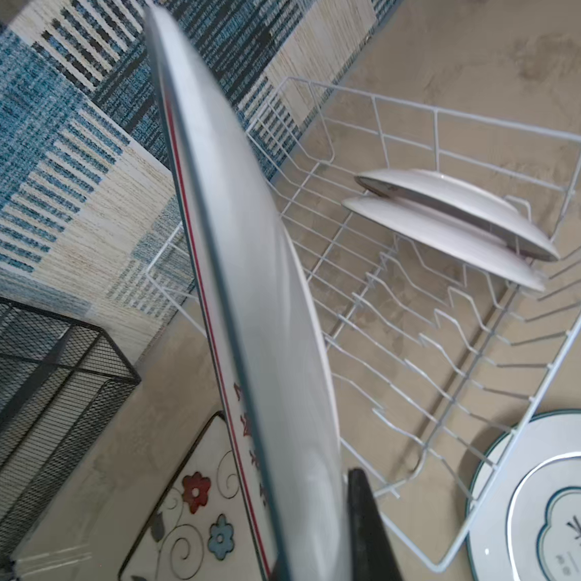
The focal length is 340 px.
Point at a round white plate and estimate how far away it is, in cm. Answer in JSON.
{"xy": [433, 229], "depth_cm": 24.3}
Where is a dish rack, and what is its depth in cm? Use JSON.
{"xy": [450, 347], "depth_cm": 38.0}
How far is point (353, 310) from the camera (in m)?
0.434
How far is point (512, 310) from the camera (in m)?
0.368
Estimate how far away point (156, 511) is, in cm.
40.3
